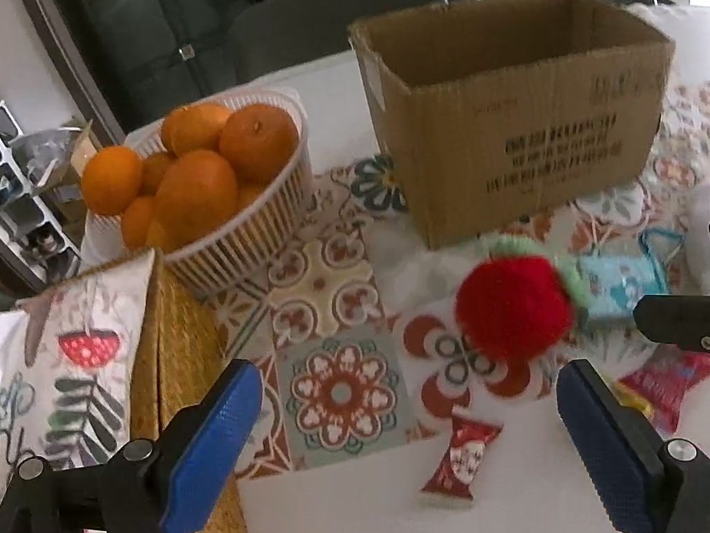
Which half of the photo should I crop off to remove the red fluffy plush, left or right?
right
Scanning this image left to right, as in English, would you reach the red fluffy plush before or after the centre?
after
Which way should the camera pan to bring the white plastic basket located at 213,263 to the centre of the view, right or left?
left
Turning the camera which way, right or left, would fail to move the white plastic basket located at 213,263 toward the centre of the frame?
right
